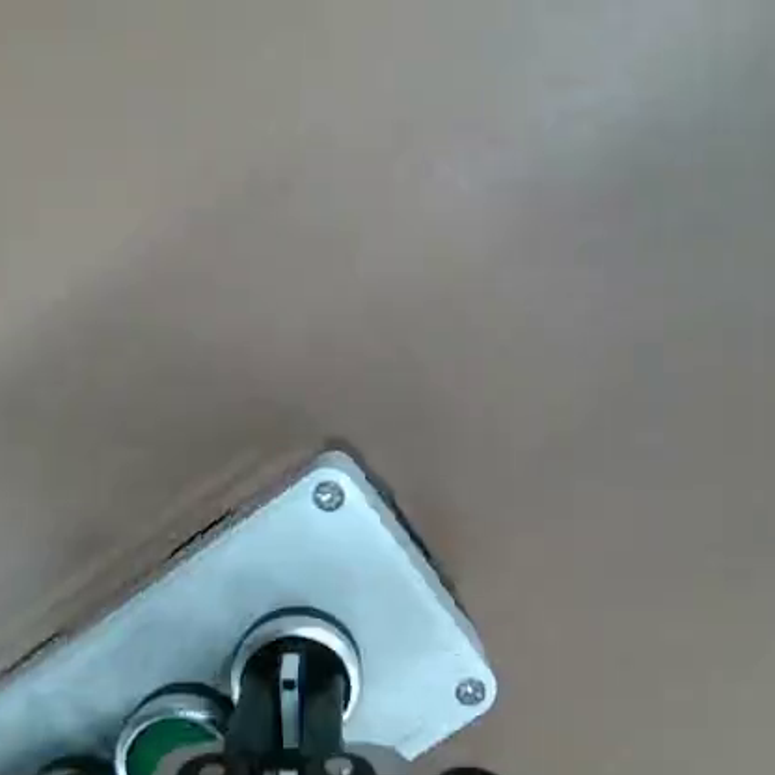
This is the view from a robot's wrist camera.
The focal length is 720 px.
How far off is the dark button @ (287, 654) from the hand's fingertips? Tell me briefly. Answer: 1.0cm in a straight line.
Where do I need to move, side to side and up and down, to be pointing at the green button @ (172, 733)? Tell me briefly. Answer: Correction is 2.8cm to the left and 0.8cm down.
